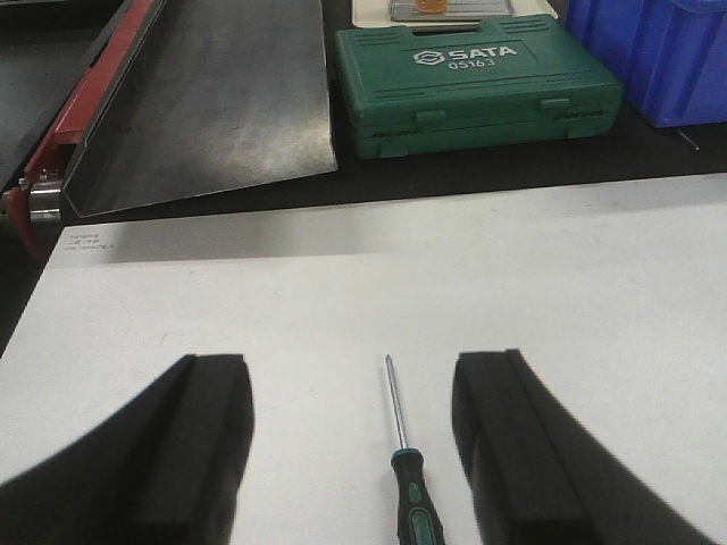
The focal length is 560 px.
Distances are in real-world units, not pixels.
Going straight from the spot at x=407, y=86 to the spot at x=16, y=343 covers 522 millimetres.
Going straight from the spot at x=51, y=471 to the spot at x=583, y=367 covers 512 millimetres.
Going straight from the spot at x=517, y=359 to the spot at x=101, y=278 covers 605 millimetres.
